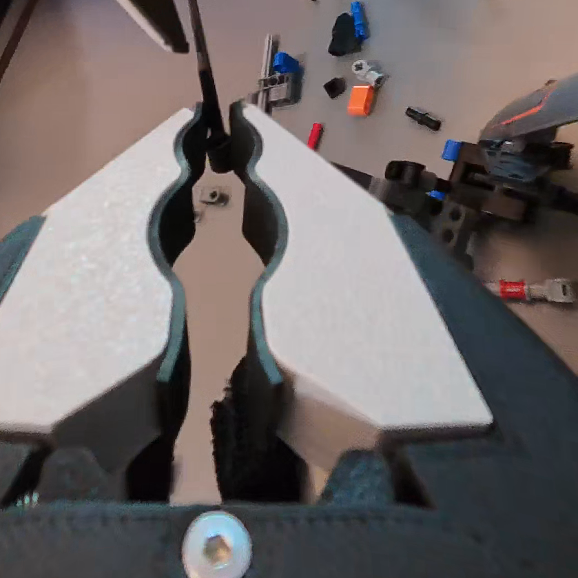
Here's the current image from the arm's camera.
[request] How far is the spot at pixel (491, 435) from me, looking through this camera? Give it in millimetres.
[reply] 71 millimetres
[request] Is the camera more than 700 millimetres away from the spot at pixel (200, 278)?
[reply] No
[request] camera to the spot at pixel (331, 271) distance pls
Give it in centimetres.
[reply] 8.6 centimetres
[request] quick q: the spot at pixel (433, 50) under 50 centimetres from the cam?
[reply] Yes
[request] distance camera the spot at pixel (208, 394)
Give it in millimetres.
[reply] 275 millimetres
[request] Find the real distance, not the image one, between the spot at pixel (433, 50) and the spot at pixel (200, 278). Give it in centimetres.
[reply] 16.0 centimetres
